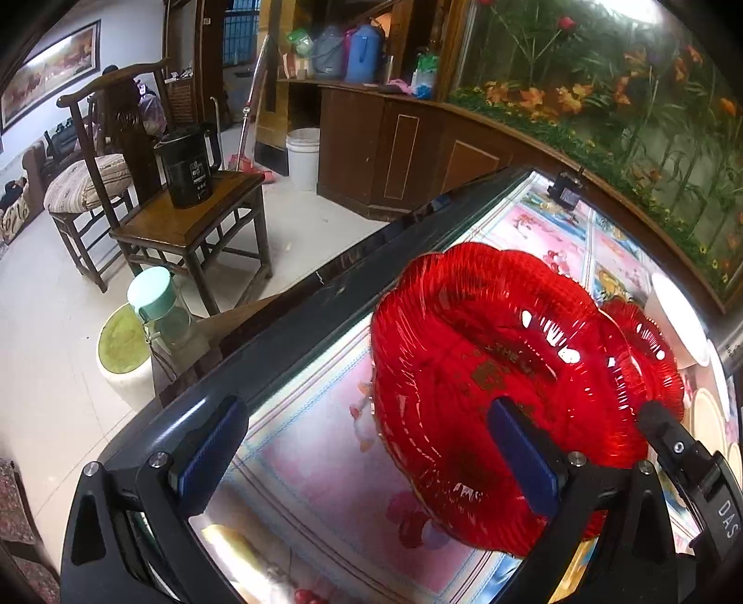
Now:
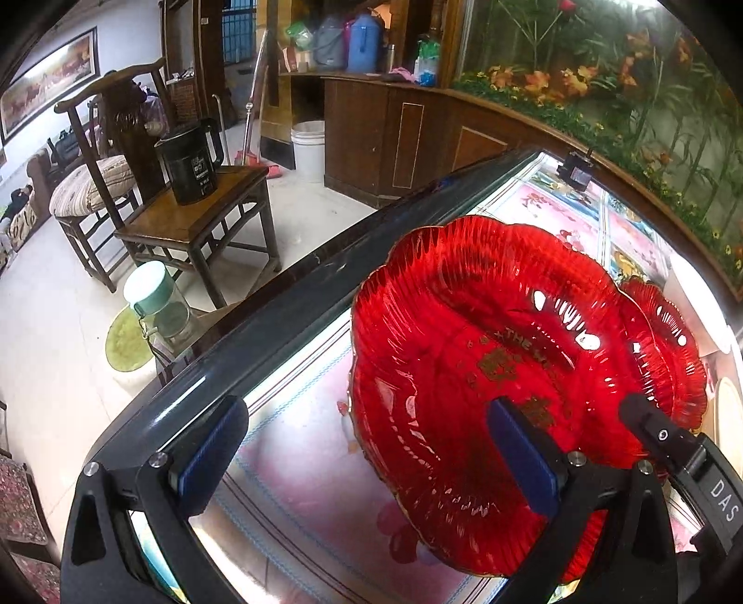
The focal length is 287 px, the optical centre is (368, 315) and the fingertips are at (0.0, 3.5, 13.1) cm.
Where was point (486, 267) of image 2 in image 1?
[479, 289]
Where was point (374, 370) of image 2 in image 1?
[388, 379]
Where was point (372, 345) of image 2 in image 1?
[386, 357]
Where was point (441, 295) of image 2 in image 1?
[441, 315]
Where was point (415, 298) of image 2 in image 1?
[419, 316]
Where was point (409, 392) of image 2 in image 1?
[415, 399]
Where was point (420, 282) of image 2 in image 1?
[423, 303]
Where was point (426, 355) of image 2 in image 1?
[426, 366]
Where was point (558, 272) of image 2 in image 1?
[545, 292]
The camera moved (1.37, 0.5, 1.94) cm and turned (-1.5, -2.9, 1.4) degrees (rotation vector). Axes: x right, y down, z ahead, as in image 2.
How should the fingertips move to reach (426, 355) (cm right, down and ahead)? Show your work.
In image 1: (426, 366)
Lens distortion: small
Corrected for the turn = (426, 366) rotated by (1.5, 2.9, -1.4) degrees = (442, 357)
Disparity in x = 442 − 426 = 16 px
Pixels from centre = 442 − 368 = 74 px
Depth = (focal length × move right − pixels from centre × move ahead) ÷ disparity = (287 × 1.37 − 74 × 1.94) ÷ 16 = (393.19 − 143.56) ÷ 16 = 249.63 ÷ 16 = 15.6 cm
Right of the camera = (x − centre x) × depth ÷ focal length = (426 − 368) × 15.6 ÷ 287 = 3.2 cm
Down from the camera = (y − centre y) × depth ÷ focal length = (355 − 315) × 15.6 ÷ 287 = 2.2 cm
From the fingertips = (right, down, depth) − fingertips = (3.2, 2.2, 15.6) − (0.0, 3.5, 13.1) = (3.2, -1.3, 2.5) cm
Would the fingertips close on that exact spot? no
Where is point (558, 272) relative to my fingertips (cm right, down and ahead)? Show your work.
In image 1: (545, 292)
Lens distortion: too large to triangulate
Estimated depth ≈ 17.4 cm
Right of the camera ≈ 13.8 cm
Down from the camera ≈ -3.1 cm
From the fingertips = (right, down, depth) − fingertips = (13.8, -3.1, 17.4) − (0.0, 3.5, 13.1) = (13.8, -6.6, 4.3) cm
Would the fingertips close on that exact spot? no
